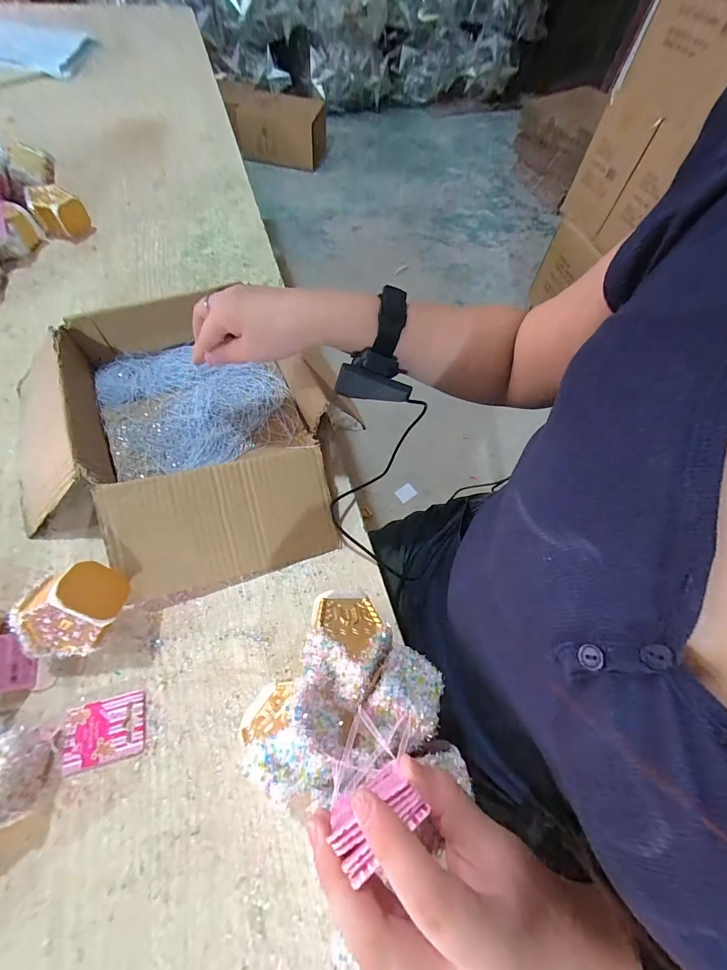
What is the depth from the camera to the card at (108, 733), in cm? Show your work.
Opposite edges: (61, 745), (146, 719)
True size across the view ≈ 7.3 cm
Apparent size = √((146 - 61)² + (745 - 719)²) = 89 px
Focal length ≈ 370 px
Distance = focal length · true size / apparent size = 370 · 7.3 / 89 = 30.3 cm
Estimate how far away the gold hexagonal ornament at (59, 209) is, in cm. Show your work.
Opposite edges: (36, 185), (78, 242)
True size across the view ≈ 11.4 cm
Apparent size = √((78 - 36)² + (242 - 185)²) = 71 px
Distance = focal length · true size / apparent size = 370 · 11.4 / 71 = 59.4 cm
